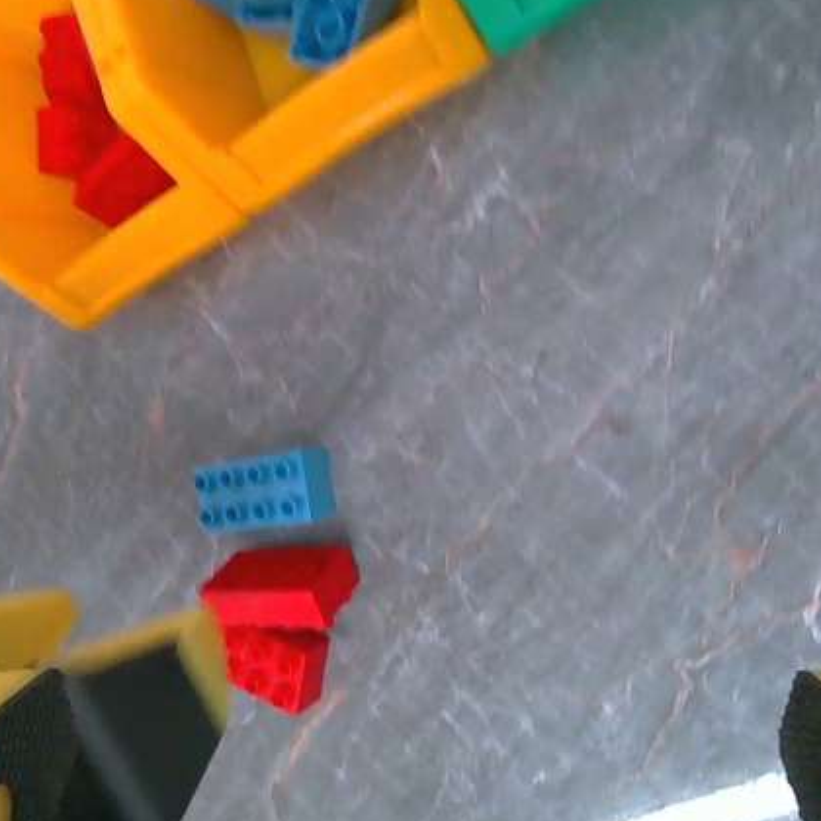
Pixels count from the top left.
**need width of the blue brick located at <272, 491>
Use cm. Use a full sentence.**
The real width of the blue brick located at <272, 491> is roughly 3.1 centimetres.

**What is the maximum extent of the red lego located at <282, 589> (cm)? Use a full sentence.**
The actual length of the red lego located at <282, 589> is close to 7.0 centimetres.

**Depth reading at the blue brick located at <272, 491> (cm)? Use a full sentence.**
From where the picture was taken, the blue brick located at <272, 491> is about 33.8 centimetres away.

**What distance separates the red lego located at <282, 589> from the camera (cm)? Use a full sentence.**
In camera coordinates, the red lego located at <282, 589> has a depth of 32.1 centimetres.

